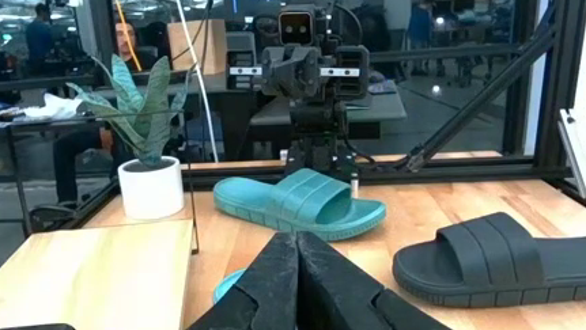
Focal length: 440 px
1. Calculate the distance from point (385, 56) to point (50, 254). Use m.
3.242 m
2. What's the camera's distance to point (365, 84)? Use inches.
22.5 in
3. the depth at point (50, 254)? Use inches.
18.2 in
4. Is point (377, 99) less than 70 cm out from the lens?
no
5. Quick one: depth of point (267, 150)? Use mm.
1097 mm
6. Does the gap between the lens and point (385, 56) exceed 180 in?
no
